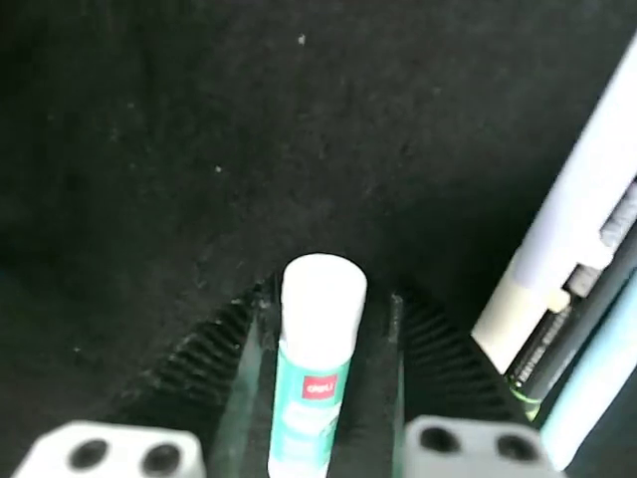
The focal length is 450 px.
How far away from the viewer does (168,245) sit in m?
0.119

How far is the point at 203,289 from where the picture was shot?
0.125m

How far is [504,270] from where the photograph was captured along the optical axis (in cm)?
11.6

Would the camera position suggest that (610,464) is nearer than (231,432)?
No

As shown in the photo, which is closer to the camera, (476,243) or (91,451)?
(91,451)

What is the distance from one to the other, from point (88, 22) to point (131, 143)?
2.6cm

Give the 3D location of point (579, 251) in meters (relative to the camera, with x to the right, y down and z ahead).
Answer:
(0.060, 0.003, 0.107)

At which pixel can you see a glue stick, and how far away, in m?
(317, 378), 0.120 m

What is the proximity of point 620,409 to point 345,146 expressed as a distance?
0.379 ft

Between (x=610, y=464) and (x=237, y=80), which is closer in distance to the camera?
(x=237, y=80)

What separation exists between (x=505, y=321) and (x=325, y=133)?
0.221 feet

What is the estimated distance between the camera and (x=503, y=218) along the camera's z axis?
10.8cm

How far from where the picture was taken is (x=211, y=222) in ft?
0.375

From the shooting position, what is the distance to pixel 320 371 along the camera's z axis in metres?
0.119

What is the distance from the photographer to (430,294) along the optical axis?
12.0cm

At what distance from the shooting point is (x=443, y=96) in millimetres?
95

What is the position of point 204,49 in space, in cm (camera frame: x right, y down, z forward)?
(-2.6, -4.0, 9.4)

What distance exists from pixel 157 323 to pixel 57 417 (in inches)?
2.52
